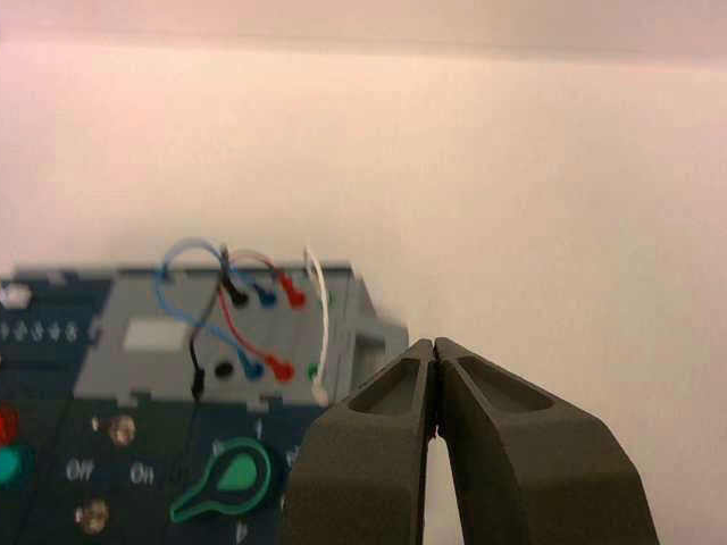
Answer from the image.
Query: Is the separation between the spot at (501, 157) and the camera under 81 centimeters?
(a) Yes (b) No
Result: a
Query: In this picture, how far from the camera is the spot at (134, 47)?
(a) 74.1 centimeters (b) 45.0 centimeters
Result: a
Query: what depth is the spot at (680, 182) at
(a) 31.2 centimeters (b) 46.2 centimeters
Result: b
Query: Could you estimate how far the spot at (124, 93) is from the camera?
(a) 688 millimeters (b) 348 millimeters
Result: a
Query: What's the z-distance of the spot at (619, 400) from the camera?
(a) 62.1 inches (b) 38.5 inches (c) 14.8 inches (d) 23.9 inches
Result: c
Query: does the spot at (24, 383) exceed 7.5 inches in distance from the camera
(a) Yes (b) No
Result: a
